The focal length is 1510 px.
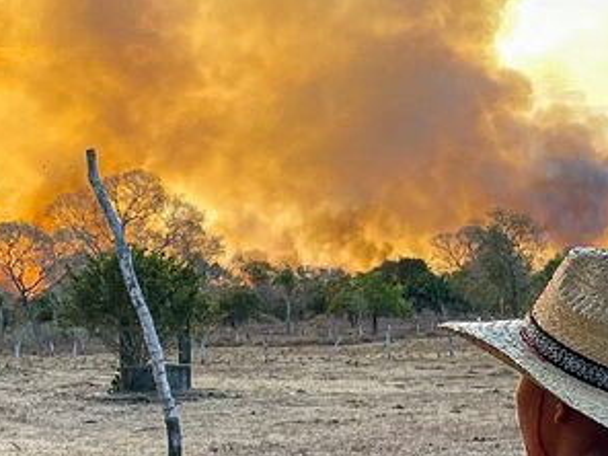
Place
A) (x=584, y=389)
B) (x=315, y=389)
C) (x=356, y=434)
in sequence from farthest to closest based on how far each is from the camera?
(x=315, y=389) → (x=356, y=434) → (x=584, y=389)

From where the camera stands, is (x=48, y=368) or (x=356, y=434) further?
(x=48, y=368)

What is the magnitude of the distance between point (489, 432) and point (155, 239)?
5083 centimetres

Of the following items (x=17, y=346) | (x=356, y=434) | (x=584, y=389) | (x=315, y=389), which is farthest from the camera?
(x=17, y=346)

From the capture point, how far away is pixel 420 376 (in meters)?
34.8

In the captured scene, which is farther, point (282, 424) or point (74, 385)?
point (74, 385)

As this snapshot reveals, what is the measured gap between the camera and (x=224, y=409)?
26.3m

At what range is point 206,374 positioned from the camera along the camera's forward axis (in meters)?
38.1

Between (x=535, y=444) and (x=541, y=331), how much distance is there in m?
0.19

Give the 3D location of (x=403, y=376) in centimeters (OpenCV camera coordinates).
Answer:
(218, 332, 3497)

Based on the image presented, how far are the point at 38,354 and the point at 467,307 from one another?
20.2 metres

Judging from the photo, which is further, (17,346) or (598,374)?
(17,346)

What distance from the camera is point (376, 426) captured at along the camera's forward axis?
22257mm

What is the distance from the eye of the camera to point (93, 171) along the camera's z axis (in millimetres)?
19268

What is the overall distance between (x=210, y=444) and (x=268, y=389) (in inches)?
456

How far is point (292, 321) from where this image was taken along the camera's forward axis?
6558cm

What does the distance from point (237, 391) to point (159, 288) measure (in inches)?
135

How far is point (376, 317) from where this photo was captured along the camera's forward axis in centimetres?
6244

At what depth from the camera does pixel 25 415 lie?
1031 inches

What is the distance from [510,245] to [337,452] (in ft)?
157

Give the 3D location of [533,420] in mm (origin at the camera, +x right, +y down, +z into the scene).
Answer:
(368, 311, 2581)

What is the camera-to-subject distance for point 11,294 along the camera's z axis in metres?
75.2

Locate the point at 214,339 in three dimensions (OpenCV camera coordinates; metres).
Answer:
(-3.56, 4.41, 60.33)
